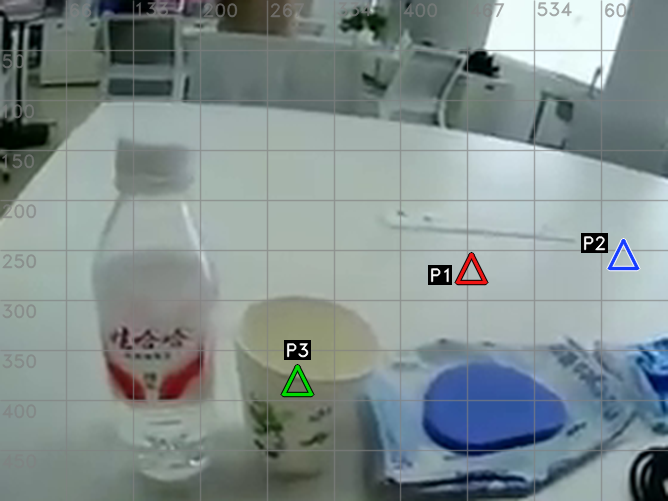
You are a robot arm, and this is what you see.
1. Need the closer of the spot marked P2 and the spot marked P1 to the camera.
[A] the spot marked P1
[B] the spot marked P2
A
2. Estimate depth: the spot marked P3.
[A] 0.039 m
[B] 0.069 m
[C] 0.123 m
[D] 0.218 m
D
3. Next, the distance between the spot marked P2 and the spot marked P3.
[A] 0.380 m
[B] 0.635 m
B
